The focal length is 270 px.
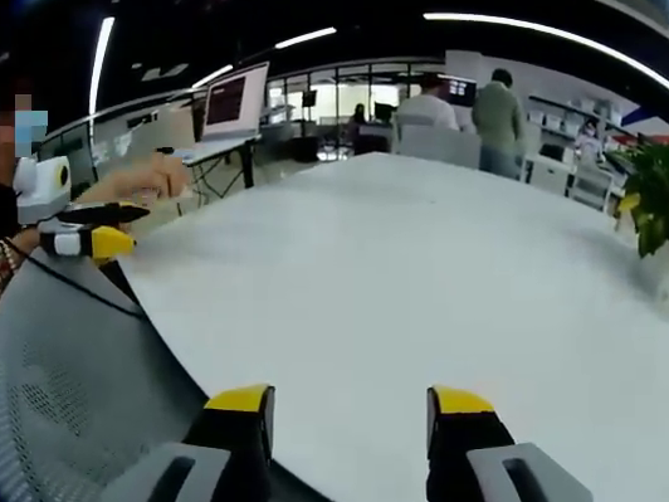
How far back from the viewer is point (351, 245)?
16.56 inches

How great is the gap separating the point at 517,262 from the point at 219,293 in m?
0.457

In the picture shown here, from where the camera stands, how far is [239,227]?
513 millimetres

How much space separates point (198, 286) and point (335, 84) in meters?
6.415

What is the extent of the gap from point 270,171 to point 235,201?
419.6cm

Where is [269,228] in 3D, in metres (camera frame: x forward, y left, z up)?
(0.495, 0.122, 0.044)

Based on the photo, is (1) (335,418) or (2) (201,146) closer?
(1) (335,418)

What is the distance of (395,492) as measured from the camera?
12.1 centimetres

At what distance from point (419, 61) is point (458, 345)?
22.369ft

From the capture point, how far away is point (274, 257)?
0.402 metres

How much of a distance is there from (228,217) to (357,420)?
1.682ft

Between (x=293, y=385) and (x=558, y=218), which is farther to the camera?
(x=558, y=218)

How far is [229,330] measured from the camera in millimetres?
269

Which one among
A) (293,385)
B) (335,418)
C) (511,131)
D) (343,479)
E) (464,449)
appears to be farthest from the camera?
(511,131)

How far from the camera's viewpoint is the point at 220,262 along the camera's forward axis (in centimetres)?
39.7

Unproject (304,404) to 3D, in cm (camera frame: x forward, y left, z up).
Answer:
(19.2, 2.5, -12.5)

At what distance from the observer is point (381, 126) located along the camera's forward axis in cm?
464.5

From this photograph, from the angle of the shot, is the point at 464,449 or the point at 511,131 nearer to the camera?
the point at 464,449

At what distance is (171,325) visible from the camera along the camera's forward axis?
0.274 metres

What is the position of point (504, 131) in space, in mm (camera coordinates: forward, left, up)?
(1841, -1483, 1098)

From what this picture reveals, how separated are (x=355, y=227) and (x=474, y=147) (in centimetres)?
121.4

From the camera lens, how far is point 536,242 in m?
0.427

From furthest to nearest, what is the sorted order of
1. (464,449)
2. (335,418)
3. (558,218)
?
(558,218), (335,418), (464,449)
